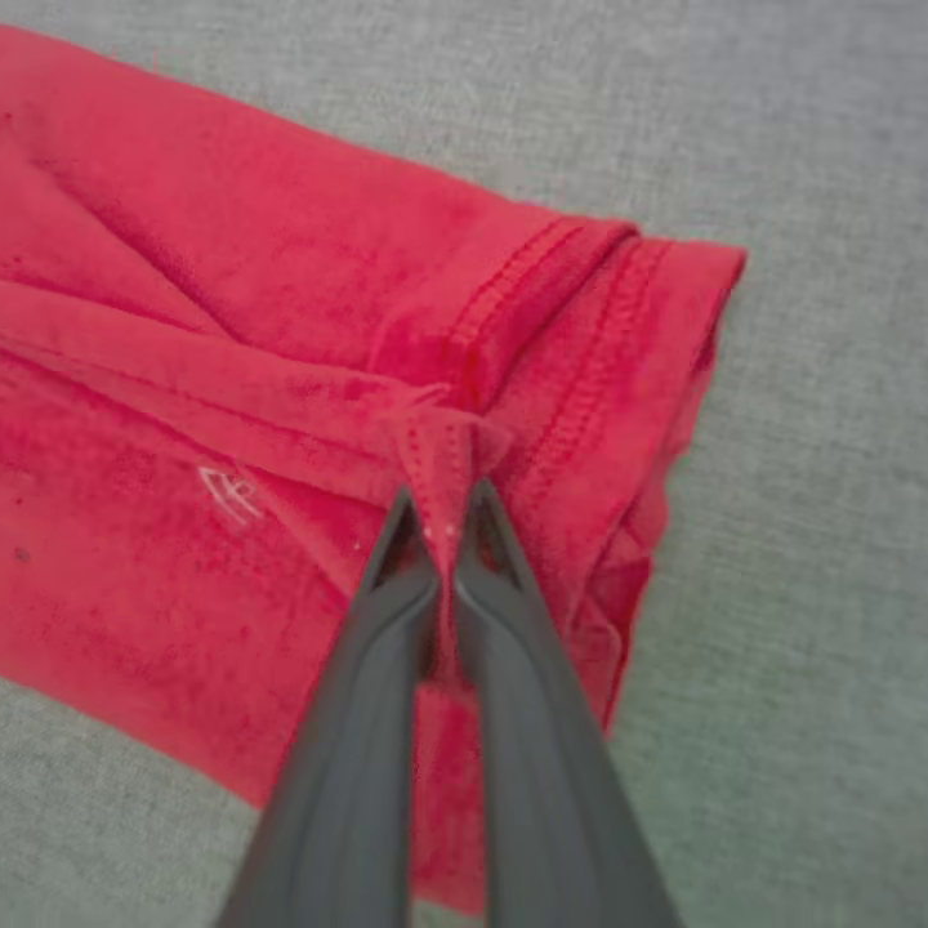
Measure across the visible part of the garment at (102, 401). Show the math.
Physical size ≈ 14.2 cm
Edge pixels: (17, 681), (198, 89)
Size in pixels = √((198 − 17)² + (681 − 89)²) = 619 px
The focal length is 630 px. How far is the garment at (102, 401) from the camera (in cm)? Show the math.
Distance = focal length × physical size ÷ size in pixels = 630 × 14.2 ÷ 619 = 14.5 cm
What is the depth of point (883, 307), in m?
0.118
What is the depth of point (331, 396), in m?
0.122
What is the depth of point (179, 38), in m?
0.159
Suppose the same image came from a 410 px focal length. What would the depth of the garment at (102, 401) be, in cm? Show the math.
Distance = focal length × physical size ÷ size in pixels = 410 × 14.2 ÷ 619 = 9.4 cm
